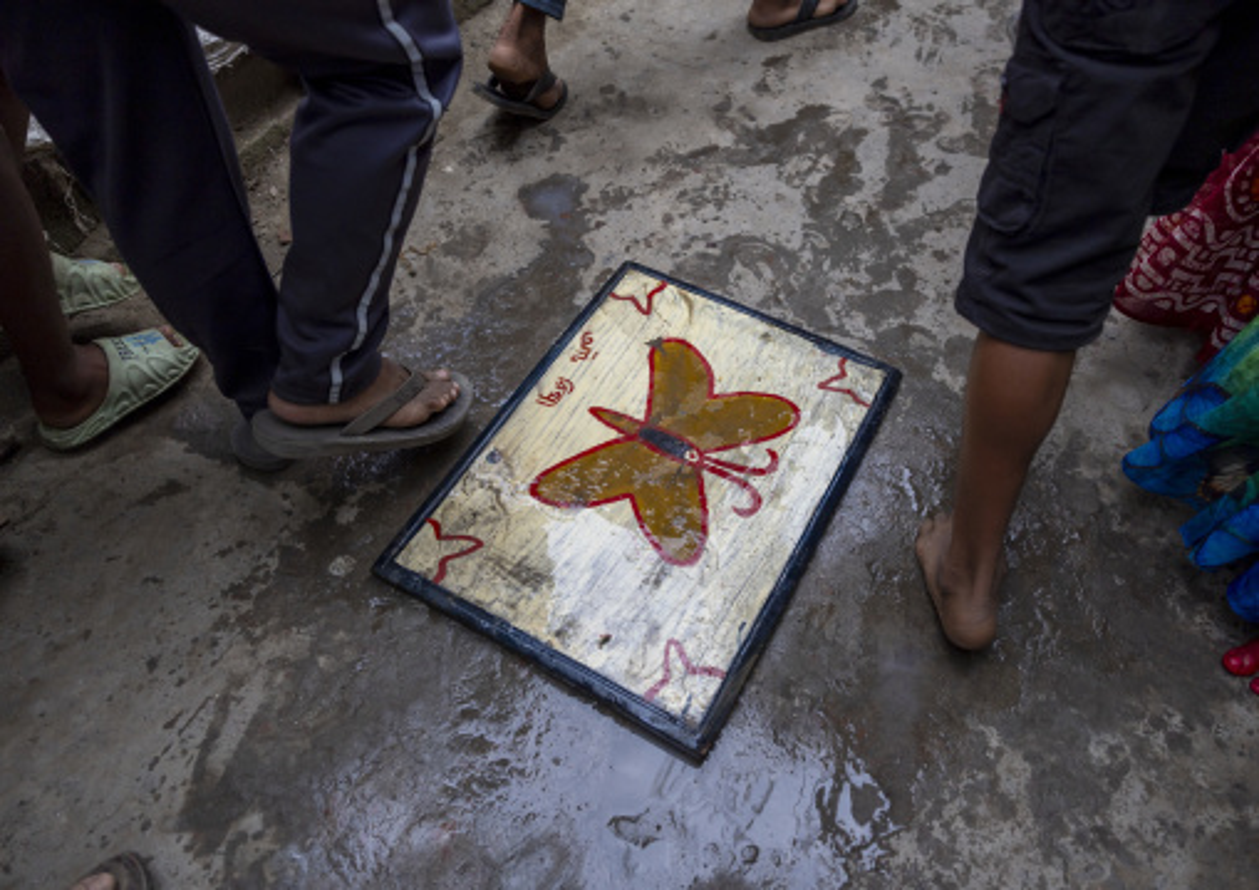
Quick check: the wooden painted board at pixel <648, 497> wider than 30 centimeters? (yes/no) yes
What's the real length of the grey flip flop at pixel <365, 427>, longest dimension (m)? Somewhere around 0.250 meters.
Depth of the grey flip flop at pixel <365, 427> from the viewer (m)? 1.223 meters from the camera.
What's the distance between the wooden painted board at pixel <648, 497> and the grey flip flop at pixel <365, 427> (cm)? 35.1 centimeters or so.
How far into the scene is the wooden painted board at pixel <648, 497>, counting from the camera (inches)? Its depth is about 49.9 inches.
